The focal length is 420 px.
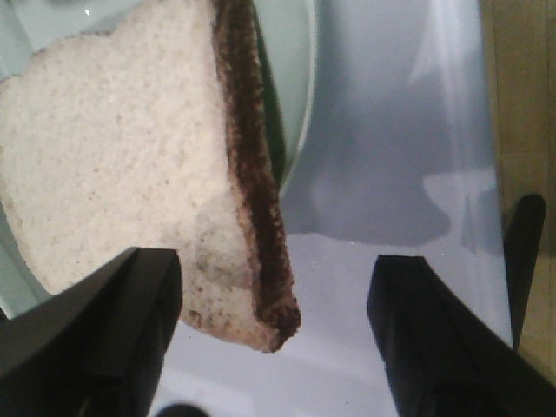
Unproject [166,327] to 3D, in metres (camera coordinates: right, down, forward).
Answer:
(-0.026, 0.032, 0.099)

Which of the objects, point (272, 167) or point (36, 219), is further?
point (36, 219)

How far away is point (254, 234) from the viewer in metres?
0.116

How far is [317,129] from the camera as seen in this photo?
133 mm

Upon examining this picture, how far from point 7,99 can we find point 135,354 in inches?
5.52

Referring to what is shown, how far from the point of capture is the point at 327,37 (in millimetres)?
117

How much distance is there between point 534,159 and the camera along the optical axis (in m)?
0.874

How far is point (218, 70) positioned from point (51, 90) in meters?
0.079

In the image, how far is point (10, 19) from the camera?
0.178 m

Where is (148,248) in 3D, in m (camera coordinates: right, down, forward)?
(-0.034, 0.015, 0.111)

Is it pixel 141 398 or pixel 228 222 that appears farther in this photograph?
pixel 228 222

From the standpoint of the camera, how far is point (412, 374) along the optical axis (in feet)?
0.260

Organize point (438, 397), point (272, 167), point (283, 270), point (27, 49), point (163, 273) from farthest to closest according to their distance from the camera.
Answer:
point (27, 49)
point (272, 167)
point (283, 270)
point (163, 273)
point (438, 397)

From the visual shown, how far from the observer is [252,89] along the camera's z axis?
0.116m

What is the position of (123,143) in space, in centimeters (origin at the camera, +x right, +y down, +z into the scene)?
(-5.3, -1.5, 14.5)

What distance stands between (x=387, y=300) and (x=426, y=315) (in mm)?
13

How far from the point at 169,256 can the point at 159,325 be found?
0.019m

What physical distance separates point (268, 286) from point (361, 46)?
7.0 centimetres

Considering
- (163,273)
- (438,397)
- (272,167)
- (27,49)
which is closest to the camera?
(438,397)

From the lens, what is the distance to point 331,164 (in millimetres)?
137

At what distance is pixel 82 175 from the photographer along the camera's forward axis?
0.530 feet

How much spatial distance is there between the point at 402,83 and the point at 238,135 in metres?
0.046
